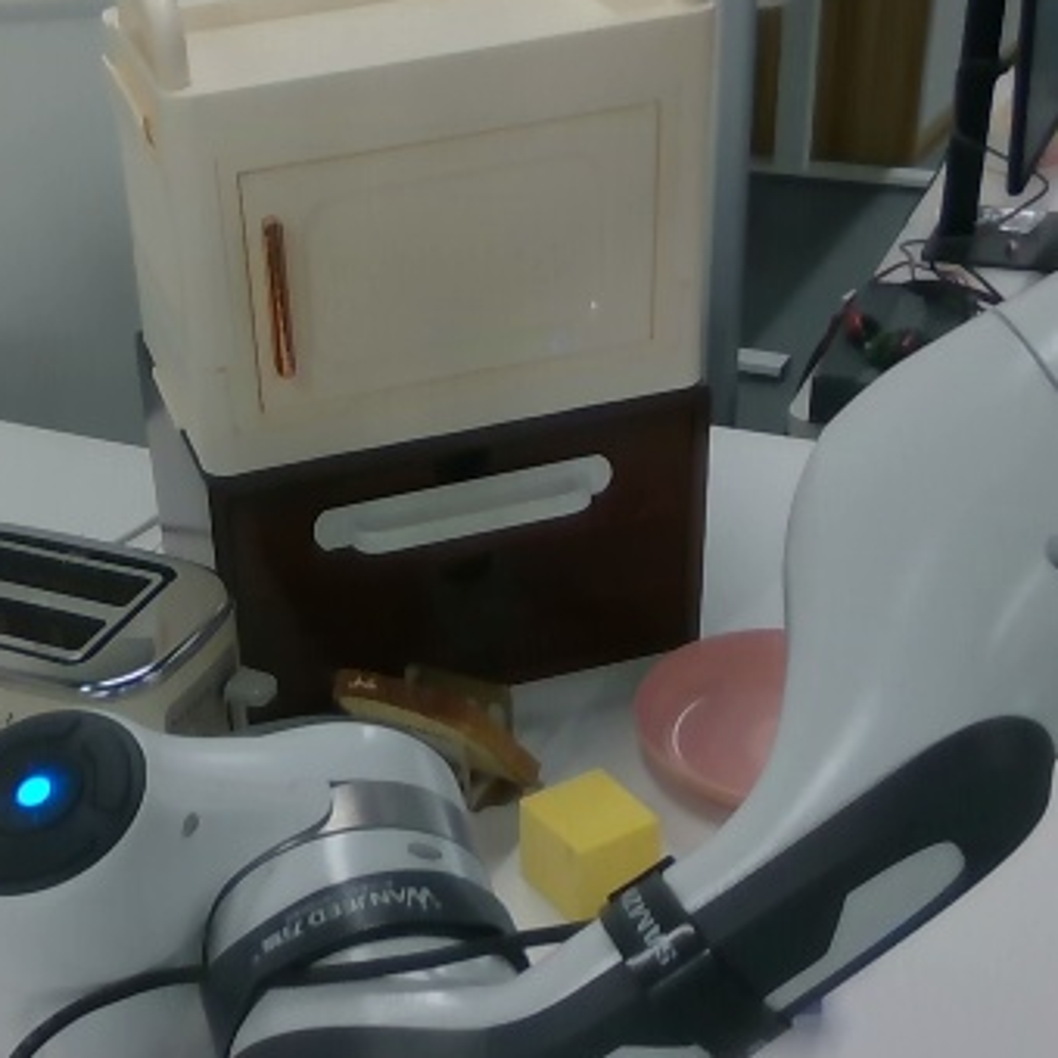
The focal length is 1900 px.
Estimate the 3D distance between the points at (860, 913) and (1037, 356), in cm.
15.7
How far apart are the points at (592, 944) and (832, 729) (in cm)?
8.7
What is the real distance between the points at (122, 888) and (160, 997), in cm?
5.3
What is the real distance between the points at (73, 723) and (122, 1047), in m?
0.103
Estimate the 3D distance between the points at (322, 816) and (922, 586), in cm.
18.8
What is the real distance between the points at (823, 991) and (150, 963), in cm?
19.5
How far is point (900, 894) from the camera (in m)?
0.509
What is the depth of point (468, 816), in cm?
61.1
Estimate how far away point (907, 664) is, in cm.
50.2
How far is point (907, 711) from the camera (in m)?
0.499
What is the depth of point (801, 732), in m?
0.513
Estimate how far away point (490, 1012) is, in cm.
52.4
